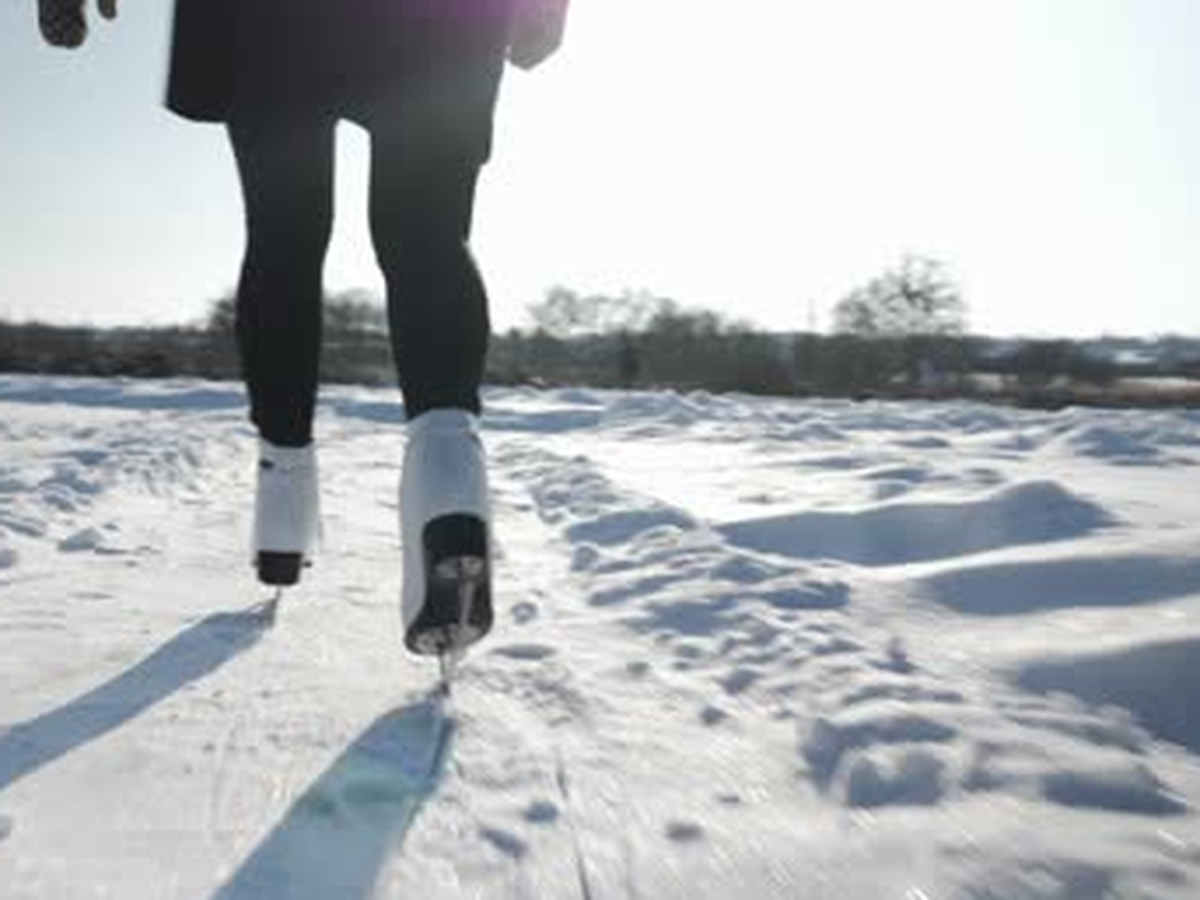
Measured across, the white ice skate located at <446, 537> comes to 9.1 centimeters.
At its longest, the white ice skate located at <446, 537> measures roughly 28.0 centimeters.
